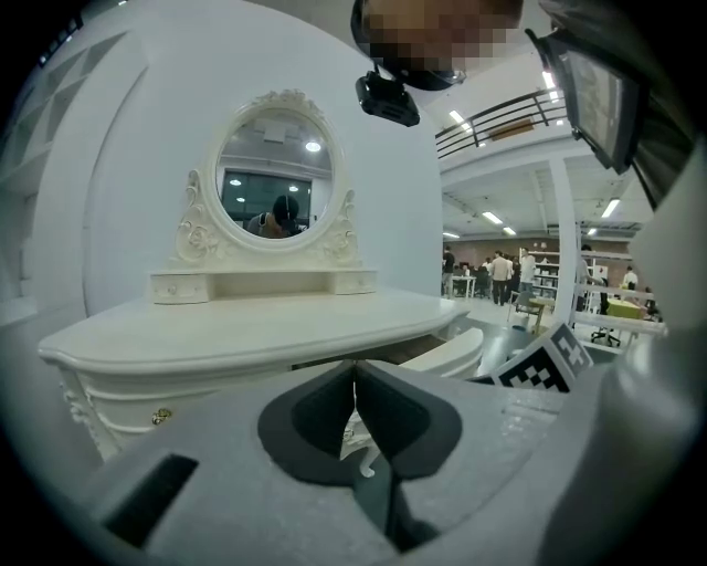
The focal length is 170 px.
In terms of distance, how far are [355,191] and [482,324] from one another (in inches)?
127.02

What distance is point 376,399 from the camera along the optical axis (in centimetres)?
8.1

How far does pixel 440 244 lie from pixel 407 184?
0.46 m

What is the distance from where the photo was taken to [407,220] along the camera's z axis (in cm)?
85.7

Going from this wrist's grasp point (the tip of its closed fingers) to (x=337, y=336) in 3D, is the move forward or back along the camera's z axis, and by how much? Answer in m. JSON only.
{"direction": "forward", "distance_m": 0.132}

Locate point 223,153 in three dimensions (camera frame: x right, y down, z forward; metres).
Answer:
(-0.470, -0.458, 0.418)

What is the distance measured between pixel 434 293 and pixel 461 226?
4870mm

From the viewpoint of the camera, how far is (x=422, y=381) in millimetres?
73

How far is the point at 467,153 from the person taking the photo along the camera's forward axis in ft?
7.47

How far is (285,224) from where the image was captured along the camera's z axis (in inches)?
22.76

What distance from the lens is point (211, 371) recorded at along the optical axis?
0.500 ft

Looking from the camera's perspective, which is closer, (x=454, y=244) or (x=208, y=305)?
(x=208, y=305)

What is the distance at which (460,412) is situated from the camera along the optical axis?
47mm

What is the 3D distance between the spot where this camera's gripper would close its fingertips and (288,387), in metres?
0.06

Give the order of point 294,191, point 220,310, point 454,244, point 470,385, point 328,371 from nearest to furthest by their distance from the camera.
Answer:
point 470,385
point 328,371
point 220,310
point 294,191
point 454,244

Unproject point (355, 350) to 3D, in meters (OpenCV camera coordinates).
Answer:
(0.001, 0.109, 0.247)

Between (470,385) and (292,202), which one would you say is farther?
(292,202)

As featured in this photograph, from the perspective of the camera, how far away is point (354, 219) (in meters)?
0.67

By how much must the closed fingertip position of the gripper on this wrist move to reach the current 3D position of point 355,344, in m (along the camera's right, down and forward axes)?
(-0.007, 0.043, 0.133)

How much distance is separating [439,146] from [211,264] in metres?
4.69

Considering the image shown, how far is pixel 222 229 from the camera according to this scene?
0.44m

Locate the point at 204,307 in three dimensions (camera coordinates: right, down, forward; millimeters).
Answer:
(-367, 67, 326)

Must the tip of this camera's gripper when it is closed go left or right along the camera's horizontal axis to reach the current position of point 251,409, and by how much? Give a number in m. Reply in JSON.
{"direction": "left", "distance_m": 0.050}

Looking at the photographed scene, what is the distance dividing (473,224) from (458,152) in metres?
2.56

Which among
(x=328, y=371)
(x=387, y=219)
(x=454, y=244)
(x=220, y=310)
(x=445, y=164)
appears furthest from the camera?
(x=454, y=244)

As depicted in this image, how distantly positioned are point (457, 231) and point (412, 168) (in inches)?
197.27

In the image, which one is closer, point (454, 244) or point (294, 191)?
point (294, 191)
